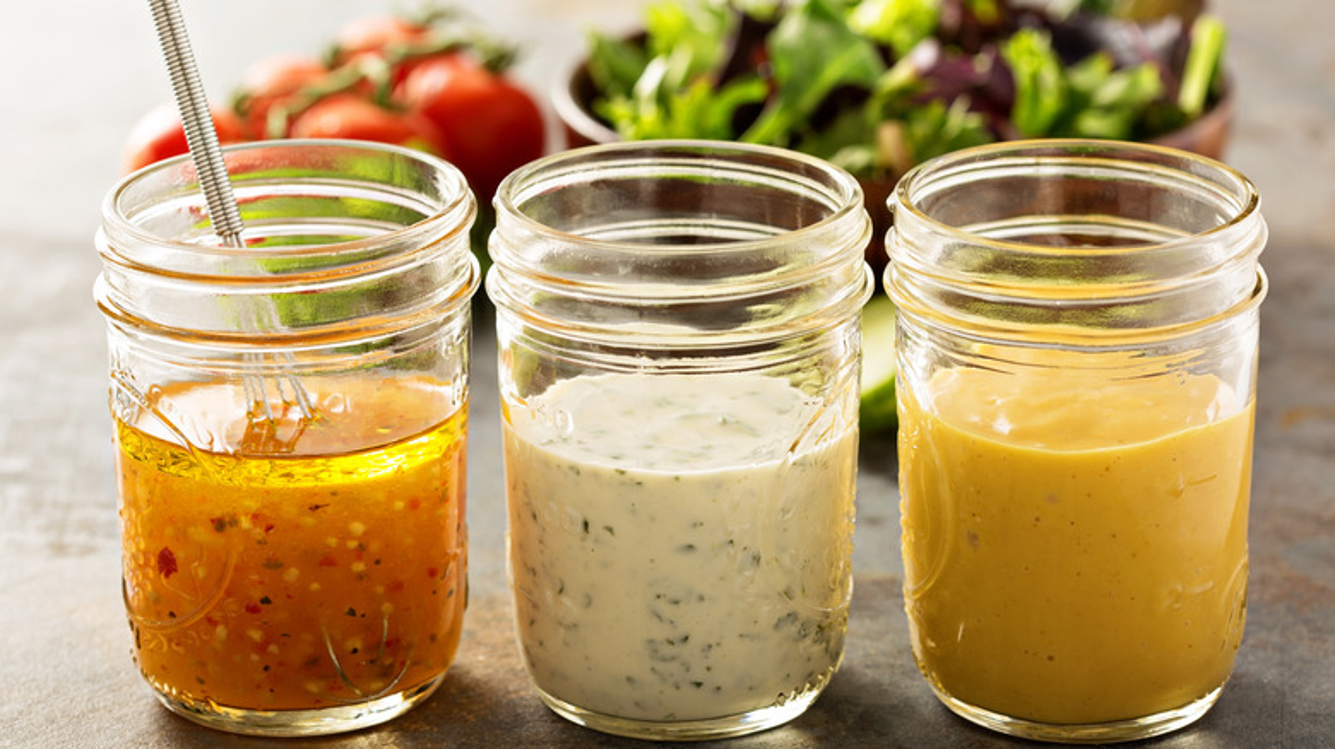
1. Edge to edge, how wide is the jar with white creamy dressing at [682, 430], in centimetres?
approx. 6.4 cm
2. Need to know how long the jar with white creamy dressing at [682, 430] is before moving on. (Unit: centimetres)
approx. 11.0 cm
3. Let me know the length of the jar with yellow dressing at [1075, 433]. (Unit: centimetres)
approx. 10.9 cm
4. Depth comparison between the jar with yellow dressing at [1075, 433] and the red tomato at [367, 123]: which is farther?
the red tomato
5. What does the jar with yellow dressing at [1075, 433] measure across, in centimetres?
approx. 6.4 cm
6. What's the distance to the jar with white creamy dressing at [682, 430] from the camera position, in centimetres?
approx. 47.5 cm
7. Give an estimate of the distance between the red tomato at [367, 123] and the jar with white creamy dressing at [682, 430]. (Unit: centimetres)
approx. 30.6 cm
